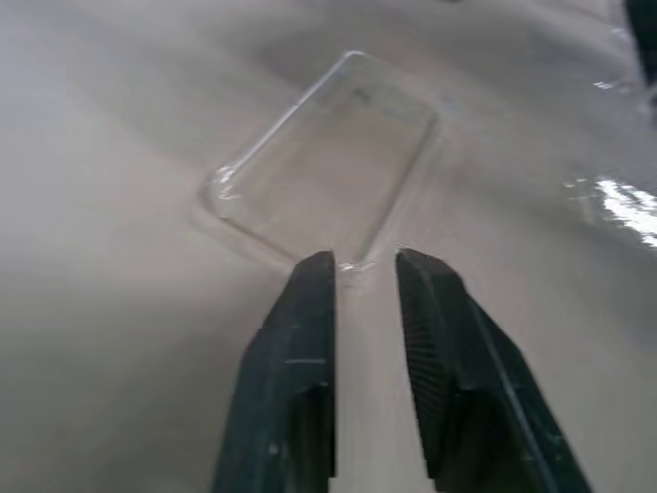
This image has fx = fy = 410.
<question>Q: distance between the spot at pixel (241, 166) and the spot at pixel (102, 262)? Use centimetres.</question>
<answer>Roughly 5.5cm.</answer>
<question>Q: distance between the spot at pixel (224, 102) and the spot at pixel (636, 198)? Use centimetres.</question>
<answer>Roughly 20.4cm.</answer>
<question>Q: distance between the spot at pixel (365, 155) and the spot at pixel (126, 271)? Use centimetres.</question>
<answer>Roughly 9.8cm.</answer>
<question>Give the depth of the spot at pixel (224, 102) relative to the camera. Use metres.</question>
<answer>Roughly 0.154m.</answer>
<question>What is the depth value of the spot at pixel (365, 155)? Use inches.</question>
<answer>Roughly 6.4in.</answer>
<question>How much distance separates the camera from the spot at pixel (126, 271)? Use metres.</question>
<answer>Roughly 0.105m.</answer>
